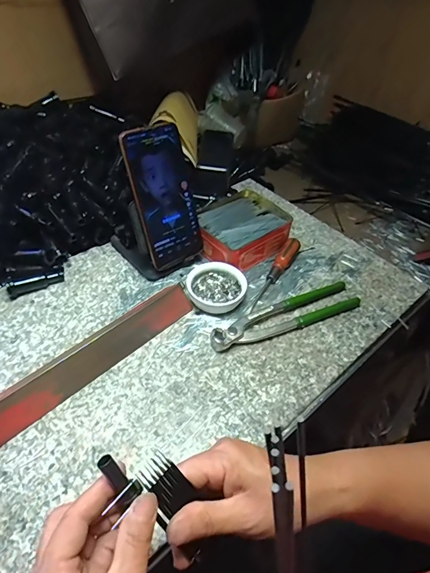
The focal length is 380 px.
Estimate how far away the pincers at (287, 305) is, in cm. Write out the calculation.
Edges: (211, 347), (359, 298)
Real size across the view ≈ 18.7 cm
Size in pixels = √((359 - 211)² + (347 - 298)²) = 156 px
Depth = focal length × real size / size in pixels = 380 × 18.7 / 156 = 45.6 cm
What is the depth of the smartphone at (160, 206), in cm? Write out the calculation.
Edges: (145, 127), (182, 264)
Real size across the view ≈ 17.4 cm
Size in pixels = √((182 - 145)² + (264 - 127)²) = 142 px
Depth = focal length × real size / size in pixels = 380 × 17.4 / 142 = 46.6 cm
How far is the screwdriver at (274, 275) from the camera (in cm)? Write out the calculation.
Edges: (297, 239), (248, 313)
Real size across the view ≈ 11.7 cm
Size in pixels = √((297 - 248)² + (313 - 239)²) = 89 px
Depth = focal length × real size / size in pixels = 380 × 11.7 / 89 = 50.0 cm
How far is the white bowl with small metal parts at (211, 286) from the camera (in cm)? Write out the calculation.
Edges: (185, 288), (247, 288)
Real size across the view ≈ 7.7 cm
Size in pixels = 247 - 185 = 62 px
Depth = focal length × real size / size in pixels = 380 × 7.7 / 62 = 47.2 cm
